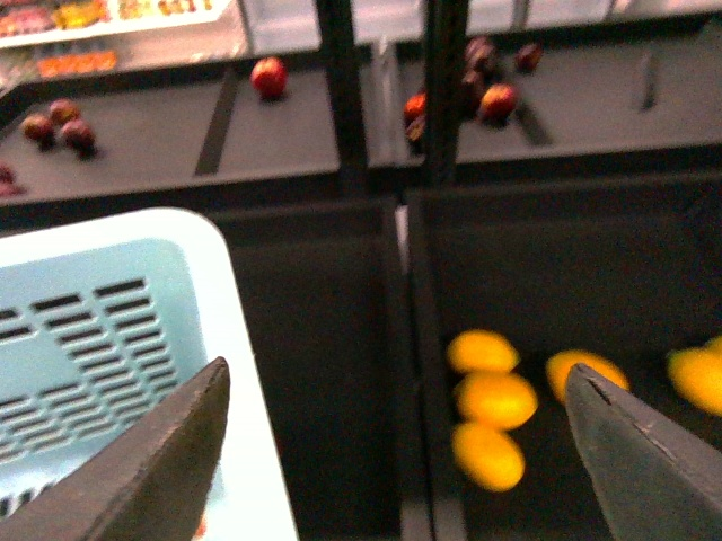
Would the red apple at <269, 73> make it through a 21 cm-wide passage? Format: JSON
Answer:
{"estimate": true}
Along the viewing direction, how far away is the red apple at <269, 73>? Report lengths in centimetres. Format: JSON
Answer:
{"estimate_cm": 122.0}
